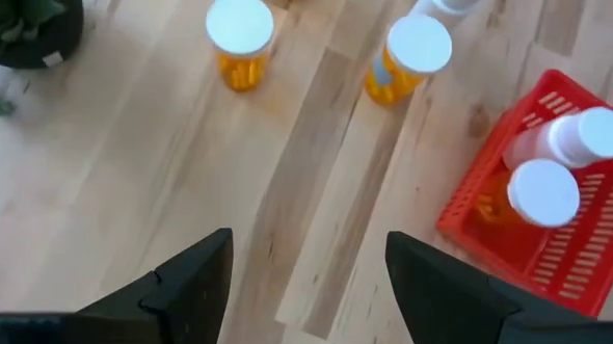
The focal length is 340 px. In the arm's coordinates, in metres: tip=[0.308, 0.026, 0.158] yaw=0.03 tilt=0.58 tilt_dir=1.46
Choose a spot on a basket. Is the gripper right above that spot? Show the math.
Basket: pixel (516, 245)
Going straight down, the gripper lands at: (279, 260)
Gap right in the picture ≈ 0.200 m
Gap up in the picture ≈ 0.012 m
Picture right, in the arm's axes = (cos(yaw), sin(yaw)) = (cos(0.03), sin(0.03)) = (1.000, 0.030)
Picture up, in the arm's axes = (-sin(yaw), cos(yaw)) = (-0.030, 1.000)
Move = gap right · picture right + gap up · picture up = 0.200 · (1.000, 0.030) + 0.012 · (-0.030, 1.000) = (0.200, 0.018) m
Target = tip + move = (0.308, 0.026) + (0.200, 0.018) = (0.508, 0.044) m
Length of the move = √(0.200² + 0.018²) = 0.201 m
Lined up (within 0.02 m)? 0.201 ≥ 0.02, so no
